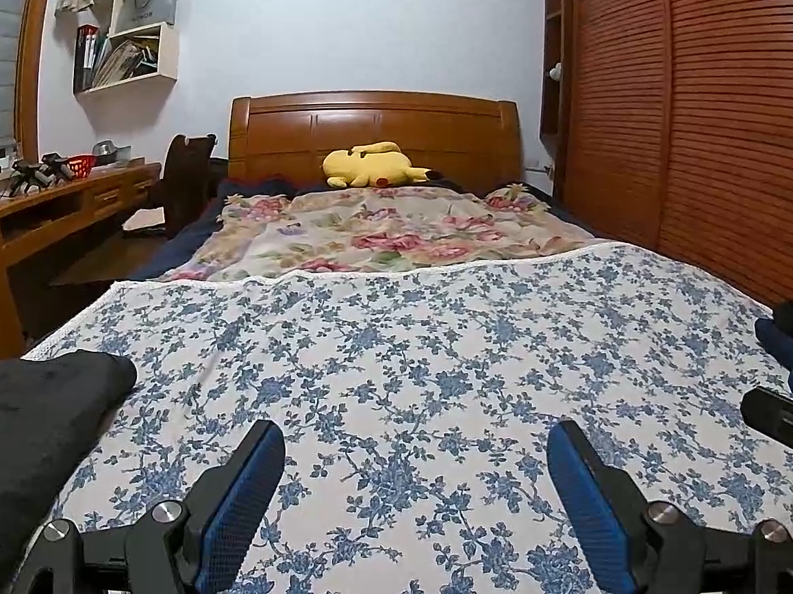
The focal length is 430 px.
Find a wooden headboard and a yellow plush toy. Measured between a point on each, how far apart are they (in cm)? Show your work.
Wooden headboard: pixel (378, 128), depth ~ 187.9 cm
Yellow plush toy: pixel (371, 172), depth ~ 177.3 cm
Offset in the image plane ~ 27.4 cm
Depth offset = 187.9 - 177.3 = 10.6 cm
Straight-line distance = sqrt(offset in the image plane**2 + depth offset**2) = sqrt(27.4**2 + 10.6**2) = 29.4 cm
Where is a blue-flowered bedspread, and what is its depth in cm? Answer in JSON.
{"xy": [426, 354], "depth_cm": 60.8}
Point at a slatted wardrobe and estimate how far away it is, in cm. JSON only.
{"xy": [734, 87], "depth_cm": 75.7}
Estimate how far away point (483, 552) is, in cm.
28.5
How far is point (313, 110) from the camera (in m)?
1.81
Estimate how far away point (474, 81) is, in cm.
189.8
